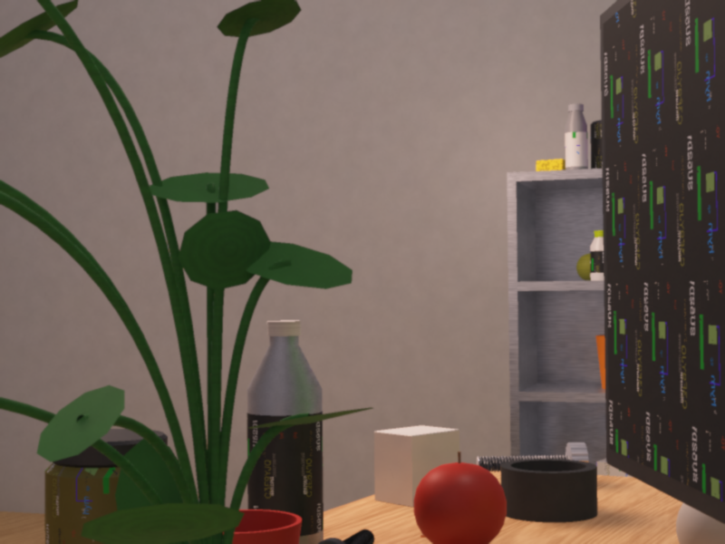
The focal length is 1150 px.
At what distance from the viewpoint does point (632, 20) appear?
0.735 metres

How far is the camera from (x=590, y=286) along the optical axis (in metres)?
2.174

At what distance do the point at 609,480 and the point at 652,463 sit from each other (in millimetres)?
674

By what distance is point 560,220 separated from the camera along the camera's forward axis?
7.903ft

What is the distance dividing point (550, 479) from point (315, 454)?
0.252 m

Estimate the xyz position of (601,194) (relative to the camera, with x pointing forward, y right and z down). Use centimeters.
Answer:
(238.3, 49.6, -16.1)

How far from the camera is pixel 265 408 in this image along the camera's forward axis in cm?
99.3

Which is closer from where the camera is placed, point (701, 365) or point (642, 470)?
point (701, 365)

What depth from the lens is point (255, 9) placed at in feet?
1.584

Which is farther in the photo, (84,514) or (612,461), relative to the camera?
(612,461)

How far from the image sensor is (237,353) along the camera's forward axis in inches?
17.99

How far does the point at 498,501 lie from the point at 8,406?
2.127 ft

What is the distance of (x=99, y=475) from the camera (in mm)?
657

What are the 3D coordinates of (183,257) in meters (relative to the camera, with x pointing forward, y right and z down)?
(0.430, -0.067, -0.005)

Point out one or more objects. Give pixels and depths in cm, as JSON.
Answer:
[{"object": "box", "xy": [410, 460], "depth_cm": 120.2}, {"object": "bottle", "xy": [295, 447], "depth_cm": 99.1}]

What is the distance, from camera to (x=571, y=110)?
2280 mm

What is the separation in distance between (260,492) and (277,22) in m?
0.570

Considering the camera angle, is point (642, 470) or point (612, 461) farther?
point (612, 461)
